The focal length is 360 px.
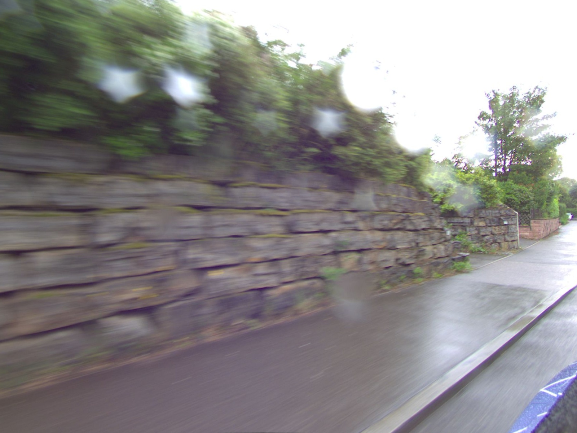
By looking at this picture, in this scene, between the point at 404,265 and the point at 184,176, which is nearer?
the point at 184,176

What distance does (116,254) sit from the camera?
11.7ft

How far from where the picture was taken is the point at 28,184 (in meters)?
3.13

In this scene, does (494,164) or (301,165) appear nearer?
(301,165)

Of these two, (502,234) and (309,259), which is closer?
(309,259)

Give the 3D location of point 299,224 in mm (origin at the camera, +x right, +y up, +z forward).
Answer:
(162, -122, 5668)

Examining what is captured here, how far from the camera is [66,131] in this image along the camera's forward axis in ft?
12.6

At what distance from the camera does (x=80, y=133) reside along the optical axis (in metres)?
3.93

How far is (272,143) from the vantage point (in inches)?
222

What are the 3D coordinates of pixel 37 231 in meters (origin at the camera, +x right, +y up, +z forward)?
(-2.28, -0.13, 3.11)

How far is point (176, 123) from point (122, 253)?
1572 mm

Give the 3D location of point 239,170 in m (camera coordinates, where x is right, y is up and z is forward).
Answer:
(-0.71, 0.64, 5.18)

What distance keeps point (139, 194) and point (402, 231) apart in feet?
19.9

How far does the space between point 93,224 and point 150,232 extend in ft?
1.98

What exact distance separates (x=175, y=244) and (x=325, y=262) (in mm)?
2703

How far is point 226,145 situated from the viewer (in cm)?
553

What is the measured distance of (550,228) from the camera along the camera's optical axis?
95.7ft

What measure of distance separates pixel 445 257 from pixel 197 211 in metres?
7.60

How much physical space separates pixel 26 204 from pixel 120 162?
1.05m

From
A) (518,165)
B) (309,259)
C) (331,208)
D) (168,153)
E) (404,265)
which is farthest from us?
(518,165)

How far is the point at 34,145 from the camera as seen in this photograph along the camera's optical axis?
324cm

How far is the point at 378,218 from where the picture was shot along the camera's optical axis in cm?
746

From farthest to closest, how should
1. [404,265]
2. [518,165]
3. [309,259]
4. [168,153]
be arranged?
[518,165]
[404,265]
[309,259]
[168,153]
